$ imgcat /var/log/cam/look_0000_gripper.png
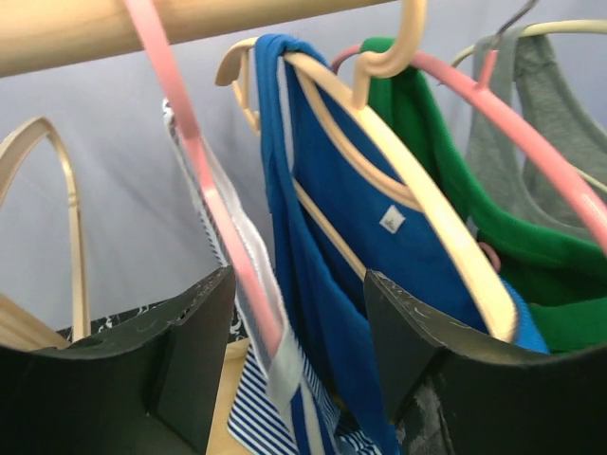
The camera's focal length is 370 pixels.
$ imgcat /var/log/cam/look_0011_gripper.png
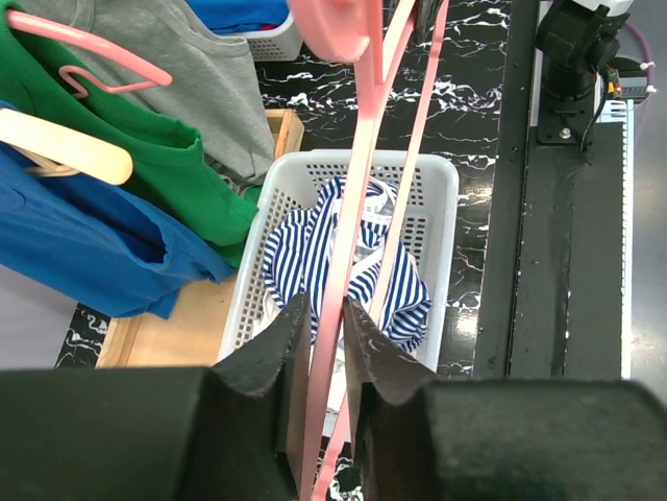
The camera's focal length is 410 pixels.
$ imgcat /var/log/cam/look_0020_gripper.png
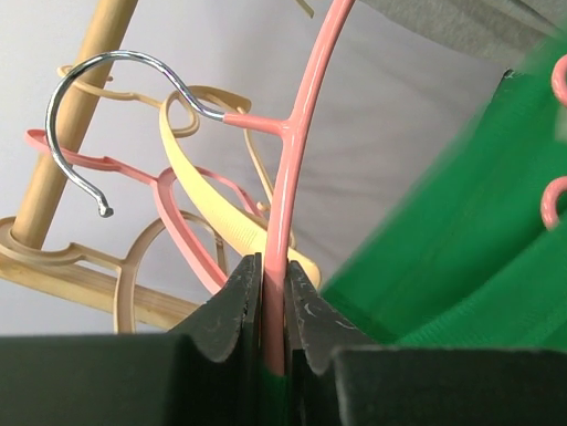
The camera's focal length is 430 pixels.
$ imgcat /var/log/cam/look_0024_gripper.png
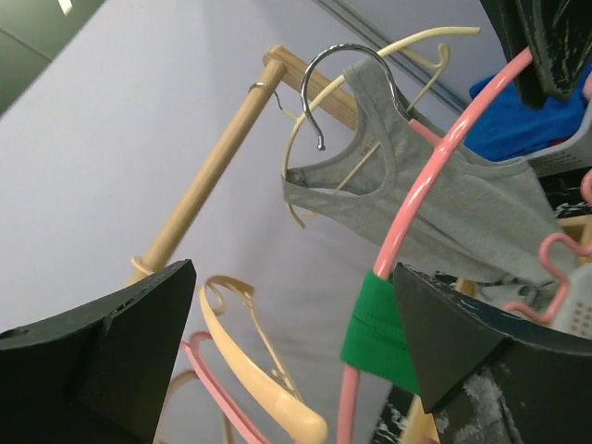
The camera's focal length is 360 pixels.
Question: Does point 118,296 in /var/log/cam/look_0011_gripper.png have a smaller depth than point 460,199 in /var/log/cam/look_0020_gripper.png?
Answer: no

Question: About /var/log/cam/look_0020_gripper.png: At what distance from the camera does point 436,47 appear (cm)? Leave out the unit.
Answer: 70.9

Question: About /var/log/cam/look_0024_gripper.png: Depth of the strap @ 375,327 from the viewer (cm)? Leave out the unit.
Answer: 17.9

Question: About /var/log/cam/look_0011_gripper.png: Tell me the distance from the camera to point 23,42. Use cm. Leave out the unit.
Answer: 26.5

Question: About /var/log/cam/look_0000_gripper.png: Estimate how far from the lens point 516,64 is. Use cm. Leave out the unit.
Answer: 30.7

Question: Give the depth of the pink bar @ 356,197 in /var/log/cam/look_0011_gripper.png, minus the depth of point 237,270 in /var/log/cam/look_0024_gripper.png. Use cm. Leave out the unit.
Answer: -57.7

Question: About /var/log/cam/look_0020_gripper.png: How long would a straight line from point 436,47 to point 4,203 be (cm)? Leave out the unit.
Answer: 70.5

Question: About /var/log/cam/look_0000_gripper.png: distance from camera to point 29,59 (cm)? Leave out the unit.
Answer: 11.7

